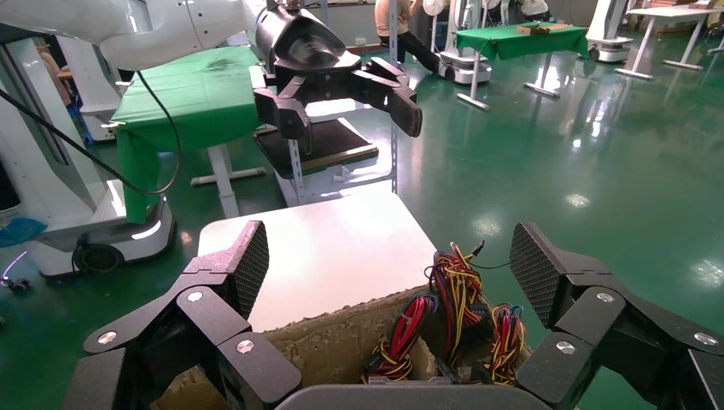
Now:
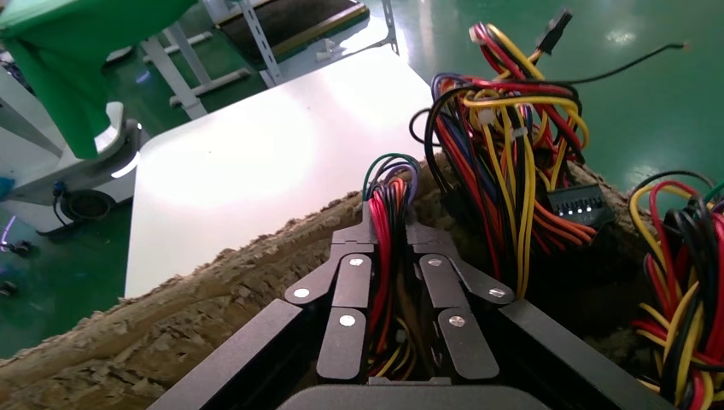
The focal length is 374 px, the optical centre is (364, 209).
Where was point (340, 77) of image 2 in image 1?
[359, 207]
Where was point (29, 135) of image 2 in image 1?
[78, 190]
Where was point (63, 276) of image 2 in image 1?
[54, 319]
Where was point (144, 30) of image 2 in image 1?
[217, 140]
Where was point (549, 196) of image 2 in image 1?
[470, 304]
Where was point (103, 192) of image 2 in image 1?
[118, 249]
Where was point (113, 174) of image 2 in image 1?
[134, 236]
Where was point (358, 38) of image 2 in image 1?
[367, 170]
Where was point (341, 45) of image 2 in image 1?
[353, 173]
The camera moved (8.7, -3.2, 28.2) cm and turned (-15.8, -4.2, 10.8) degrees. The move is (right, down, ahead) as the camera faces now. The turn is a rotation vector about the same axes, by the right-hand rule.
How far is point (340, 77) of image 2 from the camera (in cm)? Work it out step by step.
Match in image 1: (359, 207)
Lens distortion: small
Without the rotation = (359, 207) rotated by (15.8, 4.2, -10.8) degrees = (376, 100)
Shift in x = 376 − 340 = 36 px
Pixels from centre = 376 − 364 = 12 px
Depth = (focal length × move right − pixels from centre × move ahead) ÷ shift = (374 × 8.7 − 12 × 28.2) ÷ 36 = (3253.8 − 338.4) ÷ 36 = 2915.4 ÷ 36 = 81.0 cm
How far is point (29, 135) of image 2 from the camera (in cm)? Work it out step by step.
Match in image 1: (78, 190)
Lens distortion: small
Without the rotation = (78, 190) rotated by (15.8, 4.2, -10.8) degrees = (103, 139)
Shift in x = 103 − 29 = 74 px
Pixels from centre = 103 − 364 = -261 px
Depth = (focal length × move right − pixels from centre × move ahead) ÷ shift = (374 × 8.7 − (-261) × 28.2) ÷ 74 = (3253.8 − (-7360.2)) ÷ 74 = 10614 ÷ 74 = 143.4 cm
